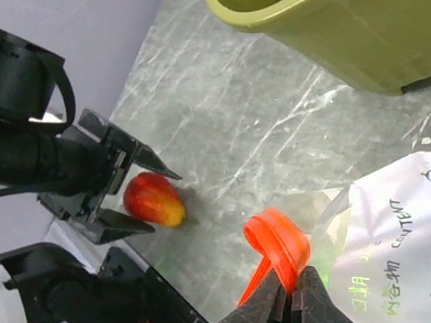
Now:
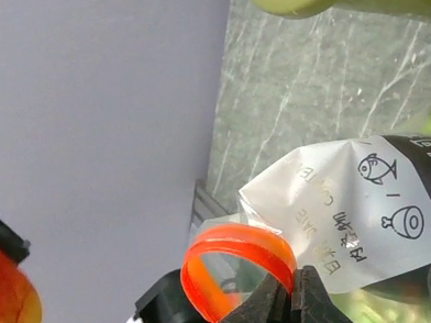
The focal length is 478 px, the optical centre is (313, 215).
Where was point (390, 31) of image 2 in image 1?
[291, 81]
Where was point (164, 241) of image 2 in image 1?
[17, 233]
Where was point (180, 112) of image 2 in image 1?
hidden
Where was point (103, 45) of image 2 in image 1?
[15, 26]
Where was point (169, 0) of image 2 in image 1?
[93, 9]
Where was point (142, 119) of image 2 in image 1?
hidden
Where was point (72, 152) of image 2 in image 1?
out of view
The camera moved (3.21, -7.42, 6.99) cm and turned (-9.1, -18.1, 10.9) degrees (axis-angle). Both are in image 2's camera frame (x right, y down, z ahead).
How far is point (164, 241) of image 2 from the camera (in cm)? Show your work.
In image 1: (17, 233)
Lens distortion: small
With the camera's turn undone = (17, 233) rotated by (9.1, 18.1, -10.9) degrees = (197, 195)
Parallax in y = 195 − 241 = -46 px
Pixels from centre = 195 − 215 = -20 px
Depth = (focal length × move down − pixels from centre × move ahead) / parallax = (478 × (-7.42) − (-20) × 6.99) / (-46) = (-3546.76 − (-139.8)) / (-46) = -3406.96 / (-46) = 74.1 cm
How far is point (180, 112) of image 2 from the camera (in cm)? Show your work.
In image 1: hidden, so can't triangulate
Depth ≈ 68.5 cm
